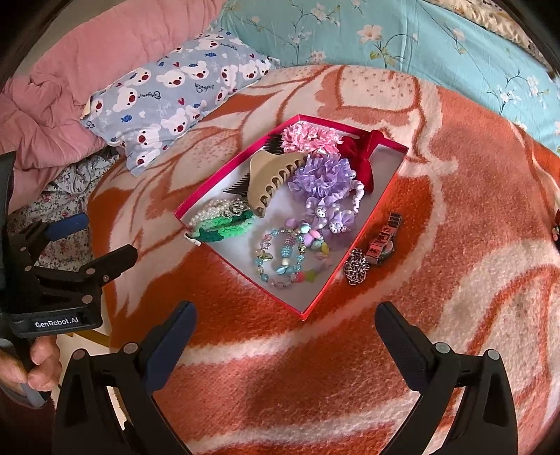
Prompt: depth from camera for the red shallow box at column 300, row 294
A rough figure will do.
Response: That's 20 centimeters.

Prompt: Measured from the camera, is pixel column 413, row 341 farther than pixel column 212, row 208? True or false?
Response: false

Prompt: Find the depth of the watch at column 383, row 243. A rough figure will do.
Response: It's about 22 centimeters away.

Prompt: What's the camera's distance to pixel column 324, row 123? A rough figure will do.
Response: That's 33 centimeters.

